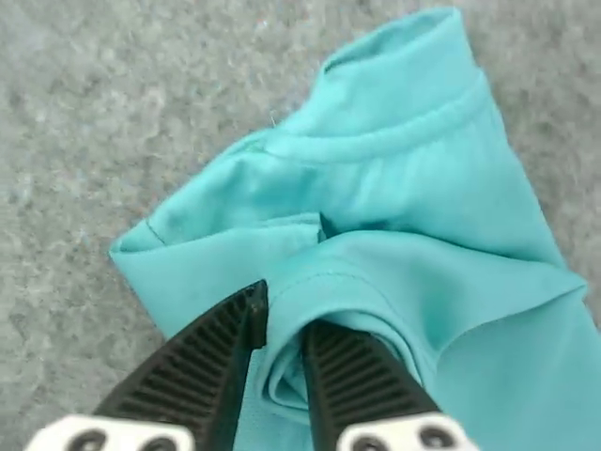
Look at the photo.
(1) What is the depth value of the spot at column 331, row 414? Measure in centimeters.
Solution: Approximately 8.4 cm
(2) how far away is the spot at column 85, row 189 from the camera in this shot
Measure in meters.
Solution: Approximately 0.147 m
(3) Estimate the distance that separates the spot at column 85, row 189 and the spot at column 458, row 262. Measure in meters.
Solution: Approximately 0.127 m
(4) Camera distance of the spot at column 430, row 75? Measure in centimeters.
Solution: Approximately 12.8 cm
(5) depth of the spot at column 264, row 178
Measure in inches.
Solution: Approximately 5.1 in
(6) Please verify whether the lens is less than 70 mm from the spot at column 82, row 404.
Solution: No
